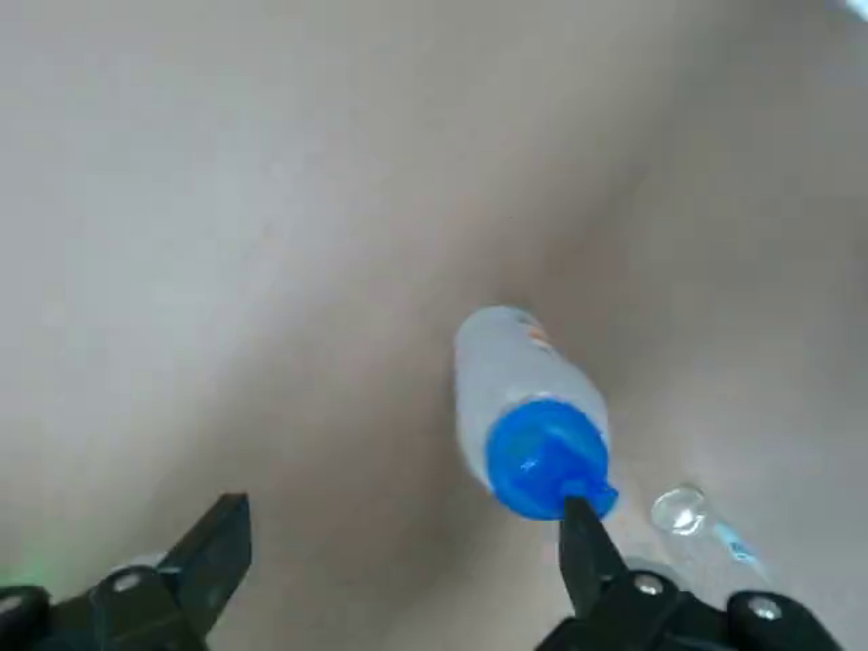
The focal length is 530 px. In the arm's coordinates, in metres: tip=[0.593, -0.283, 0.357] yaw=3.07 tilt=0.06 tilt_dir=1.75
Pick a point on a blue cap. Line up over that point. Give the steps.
Blue cap: pixel (547, 455)
Where the gripper would land: (428, 316)
Error right in the picture: about 0.060 m
Error up in the picture: about -0.024 m
Picture right, in the arm's axes = (cos(yaw), sin(yaw)) = (cos(3.07), sin(3.07)) = (-0.997, 0.072)
Picture up, in the arm's axes = (-sin(yaw), cos(yaw)) = (-0.072, -0.997)
Move = error right * picture right + error up * picture up = 0.060 * (-0.997, 0.072) + (-0.024) * (-0.072, -0.997) = (-0.058, 0.028) m
Target = tip + move = (0.593, -0.283) + (-0.058, 0.028) = (0.535, -0.255) m
Length of the move = sqrt((-0.058)^2 + 0.028^2) = 0.064 m
Lined up before moving (within 0.02 m)? 0.064 >= 0.02, so no
